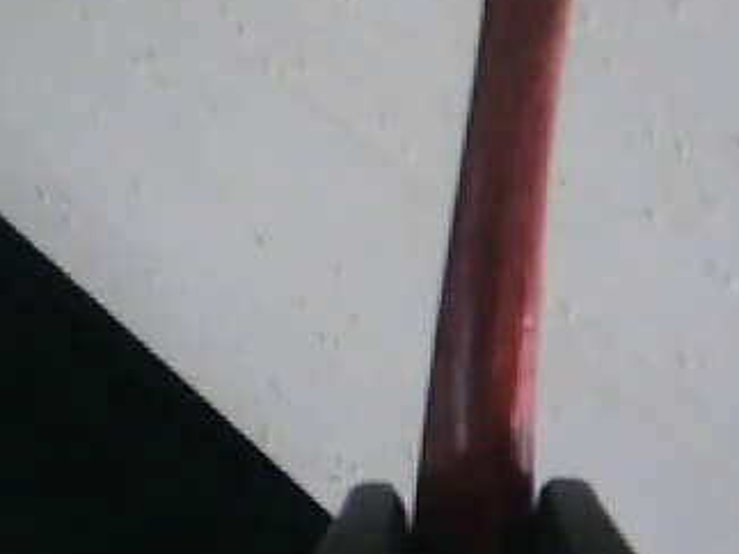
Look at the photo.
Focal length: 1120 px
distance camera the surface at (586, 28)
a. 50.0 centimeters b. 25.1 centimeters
b. 25.1 centimeters
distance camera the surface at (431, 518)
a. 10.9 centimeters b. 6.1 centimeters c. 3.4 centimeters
a. 10.9 centimeters
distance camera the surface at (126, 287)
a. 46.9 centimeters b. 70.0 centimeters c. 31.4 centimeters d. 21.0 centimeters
c. 31.4 centimeters
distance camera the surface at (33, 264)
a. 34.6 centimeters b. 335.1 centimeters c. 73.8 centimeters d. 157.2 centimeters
a. 34.6 centimeters
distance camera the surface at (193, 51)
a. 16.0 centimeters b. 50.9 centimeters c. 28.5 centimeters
c. 28.5 centimeters
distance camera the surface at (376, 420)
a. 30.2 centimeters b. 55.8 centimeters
a. 30.2 centimeters
